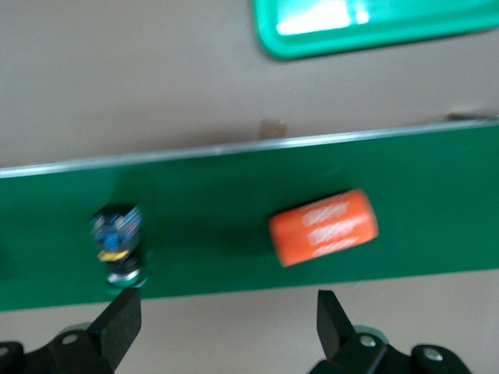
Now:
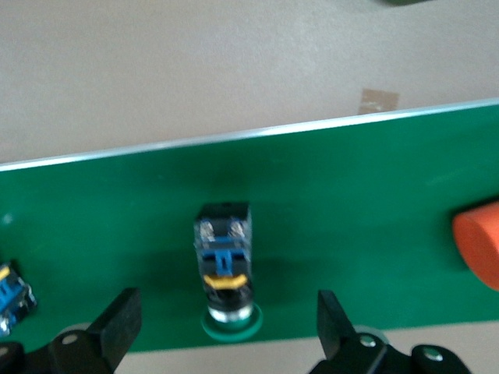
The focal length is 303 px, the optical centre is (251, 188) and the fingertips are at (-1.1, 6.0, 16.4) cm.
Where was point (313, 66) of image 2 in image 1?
[225, 103]
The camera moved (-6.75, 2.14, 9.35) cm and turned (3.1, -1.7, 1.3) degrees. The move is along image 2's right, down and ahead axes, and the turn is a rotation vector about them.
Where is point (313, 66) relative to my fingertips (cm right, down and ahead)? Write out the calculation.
Same point in image 1: (225, 103)
Lens distortion: small
Without the rotation = (225, 103) rotated by (-3.1, 1.7, -1.3) degrees = (233, 121)
Shift in x = 233 - 313 = -80 px
Pixels from centre = 233 - 251 = -18 px
Depth = (focal length * move right - pixels from centre * move ahead) / shift = (303 * (-6.75) - (-18) * 9.35) / (-80) = (-2045.25 - (-168.3)) / (-80) = -1876.95 / (-80) = 23.5 cm
Right of the camera = (x - centre x) * depth / focal length = (313 - 251) * 23.5 / 303 = 4.8 cm
Down from the camera = (y - centre y) * depth / focal length = (66 - 188) * 23.5 / 303 = -9.5 cm
Offset = (right, down, depth) - fingertips = (4.8, -9.5, 23.5) - (-1.1, 6.0, 16.4) = (5.9, -15.5, 7.1) cm
If I closed now, would that point be between the fingertips? no
